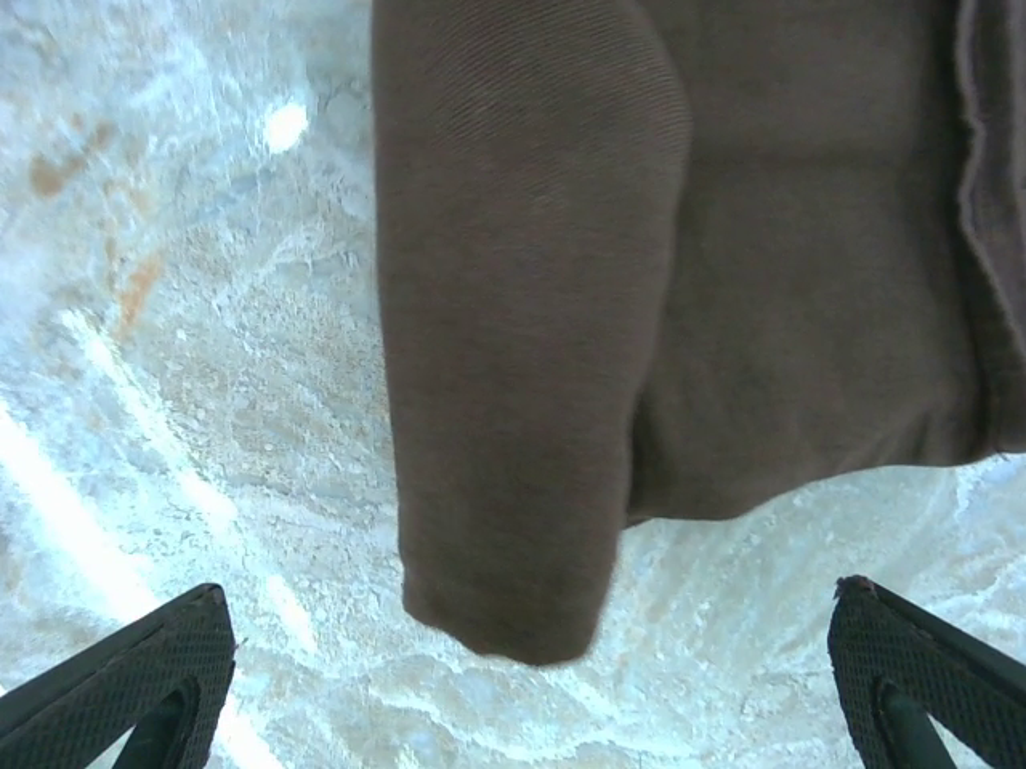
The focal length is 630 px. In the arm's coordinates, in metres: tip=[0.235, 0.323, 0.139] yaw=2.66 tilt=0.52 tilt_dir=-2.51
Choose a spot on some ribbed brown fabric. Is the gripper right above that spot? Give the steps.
Ribbed brown fabric: at (693, 284)
Spot straight below the gripper: (472, 539)
Gap right in the picture ≈ 0.094 m
Gap up in the picture ≈ 0.075 m
Picture right, in the arm's axes = (cos(yaw), sin(yaw)) = (cos(2.66), sin(2.66)) = (-0.886, 0.463)
Picture up, in the arm's axes = (-sin(yaw), cos(yaw)) = (-0.463, -0.886)
Move = gap right × picture right + gap up × picture up = 0.094 × (-0.886, 0.463) + 0.075 × (-0.463, -0.886) = (-0.118, -0.023) m
Goal = tip + move = (0.235, 0.323) + (-0.118, -0.023) = (0.117, 0.300) m
Length of the move = √((-0.118)² + (-0.023)²) = 0.120 m
Lined up (within 0.02 m)? 0.120 ≥ 0.02, so no
